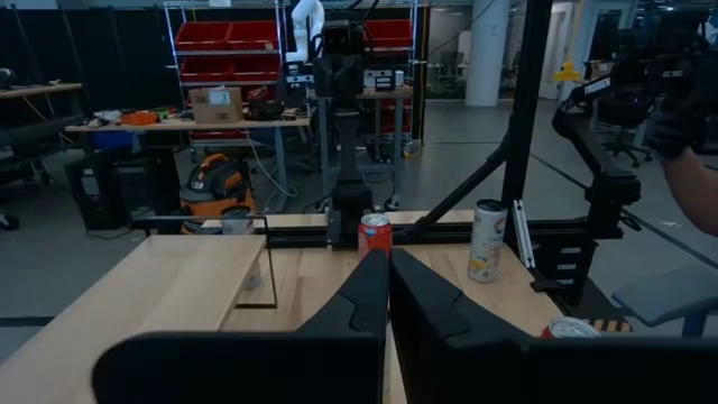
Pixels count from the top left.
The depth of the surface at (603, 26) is 192 inches.
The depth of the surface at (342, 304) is 3 inches.
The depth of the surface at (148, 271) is 20 inches.
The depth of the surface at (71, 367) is 14 inches.
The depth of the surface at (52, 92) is 140 inches.
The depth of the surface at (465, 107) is 234 inches.
